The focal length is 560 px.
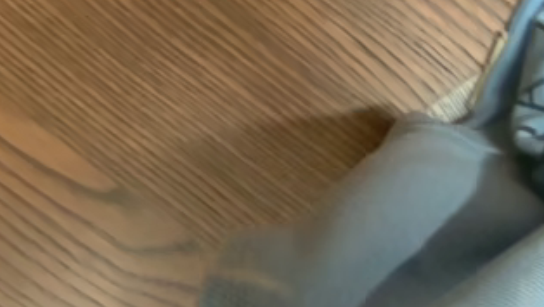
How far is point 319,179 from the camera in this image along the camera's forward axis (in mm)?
235

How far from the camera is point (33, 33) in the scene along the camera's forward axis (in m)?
0.23

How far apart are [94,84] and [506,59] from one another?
166 millimetres

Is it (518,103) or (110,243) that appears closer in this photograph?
(518,103)

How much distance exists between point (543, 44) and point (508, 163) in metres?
0.05

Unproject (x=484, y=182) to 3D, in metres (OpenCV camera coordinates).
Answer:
(0.082, 0.012, 0.218)

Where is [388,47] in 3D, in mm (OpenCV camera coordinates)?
(46, -41, 228)

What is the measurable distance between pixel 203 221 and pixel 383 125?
0.278ft

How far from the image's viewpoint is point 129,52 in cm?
23.4

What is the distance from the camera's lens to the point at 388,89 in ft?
0.75

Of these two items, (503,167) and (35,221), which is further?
(35,221)

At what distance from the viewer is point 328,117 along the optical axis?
23.2cm

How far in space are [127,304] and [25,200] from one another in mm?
64

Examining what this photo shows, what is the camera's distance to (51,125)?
0.24m

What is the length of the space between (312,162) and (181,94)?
0.06m

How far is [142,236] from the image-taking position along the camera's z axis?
0.24 meters

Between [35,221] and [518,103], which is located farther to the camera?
[35,221]

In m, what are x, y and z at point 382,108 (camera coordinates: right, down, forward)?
(0.044, -0.018, 0.230)

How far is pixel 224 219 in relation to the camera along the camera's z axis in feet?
0.78

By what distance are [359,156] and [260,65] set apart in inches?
2.15

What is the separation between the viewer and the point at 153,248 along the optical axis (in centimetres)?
24.2
